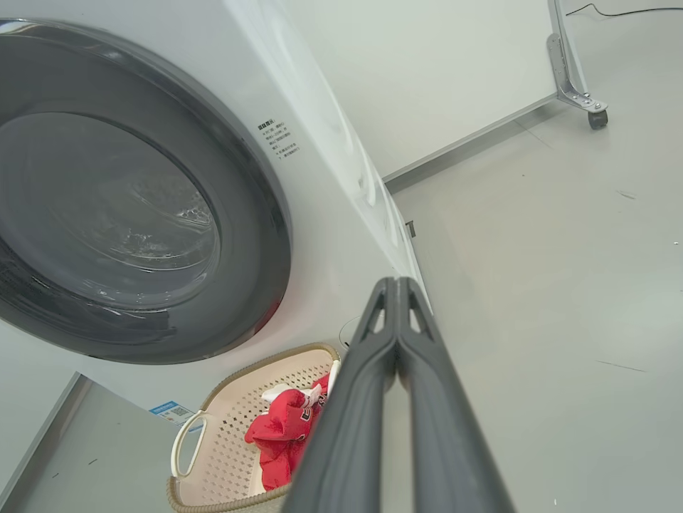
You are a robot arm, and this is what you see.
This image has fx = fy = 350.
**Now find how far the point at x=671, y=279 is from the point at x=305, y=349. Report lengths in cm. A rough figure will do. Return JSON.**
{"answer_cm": 59}

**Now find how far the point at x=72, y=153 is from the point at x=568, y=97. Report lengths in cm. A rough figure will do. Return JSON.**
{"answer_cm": 109}

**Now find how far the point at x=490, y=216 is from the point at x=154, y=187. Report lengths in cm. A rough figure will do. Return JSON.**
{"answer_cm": 68}

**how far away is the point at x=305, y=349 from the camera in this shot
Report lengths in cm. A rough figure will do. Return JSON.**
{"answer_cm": 58}

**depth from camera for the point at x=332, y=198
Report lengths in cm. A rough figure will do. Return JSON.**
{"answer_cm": 46}

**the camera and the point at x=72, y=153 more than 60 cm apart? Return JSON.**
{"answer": false}

